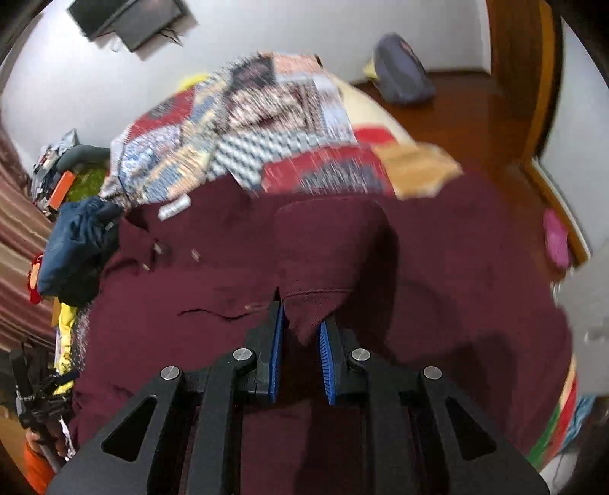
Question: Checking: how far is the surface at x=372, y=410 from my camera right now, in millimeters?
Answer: 50

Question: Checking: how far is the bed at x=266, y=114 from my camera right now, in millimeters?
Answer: 431

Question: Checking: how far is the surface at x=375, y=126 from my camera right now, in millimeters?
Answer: 374

